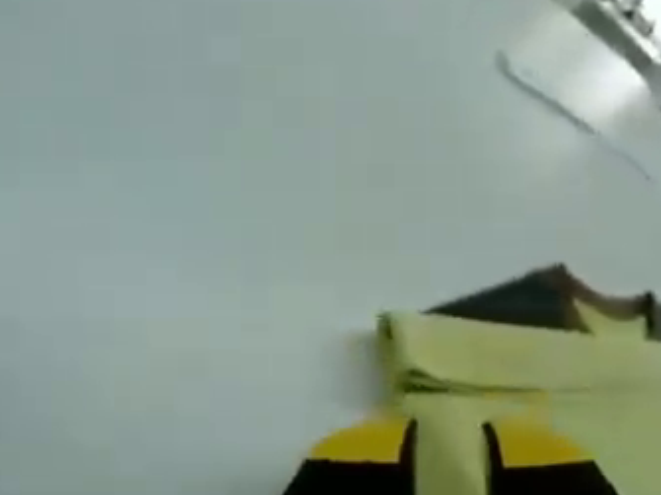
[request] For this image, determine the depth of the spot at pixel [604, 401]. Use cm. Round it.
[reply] approx. 19cm
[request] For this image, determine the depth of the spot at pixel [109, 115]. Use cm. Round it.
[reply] approx. 16cm
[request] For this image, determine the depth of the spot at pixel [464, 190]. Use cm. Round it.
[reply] approx. 24cm
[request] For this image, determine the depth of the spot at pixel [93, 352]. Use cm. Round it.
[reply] approx. 12cm
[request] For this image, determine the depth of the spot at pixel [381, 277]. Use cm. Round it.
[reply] approx. 18cm
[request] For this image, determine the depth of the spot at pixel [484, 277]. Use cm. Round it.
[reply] approx. 21cm
